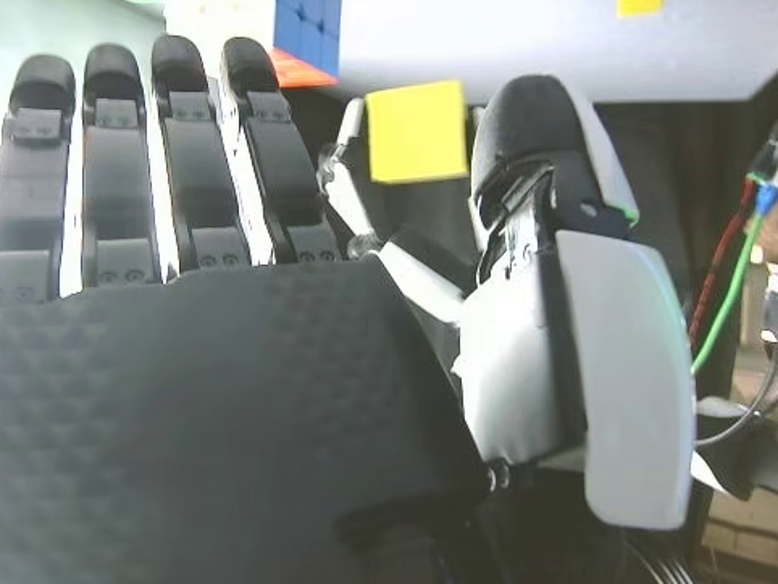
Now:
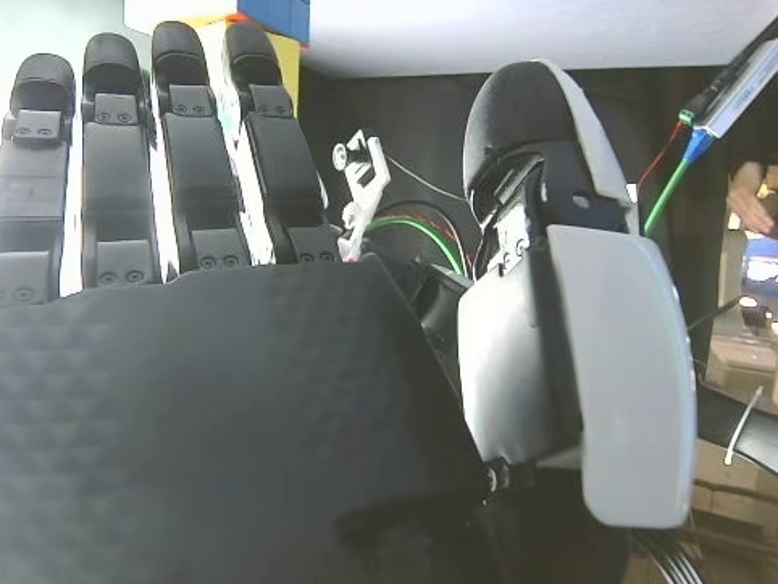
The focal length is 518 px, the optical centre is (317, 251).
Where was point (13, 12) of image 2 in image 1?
[59, 42]
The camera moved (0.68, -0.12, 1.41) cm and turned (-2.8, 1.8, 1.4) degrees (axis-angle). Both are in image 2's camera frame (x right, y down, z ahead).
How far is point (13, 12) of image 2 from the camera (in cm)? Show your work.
Match in image 1: (59, 42)
Lens distortion: too large to triangulate
Depth ≈ 45.2 cm
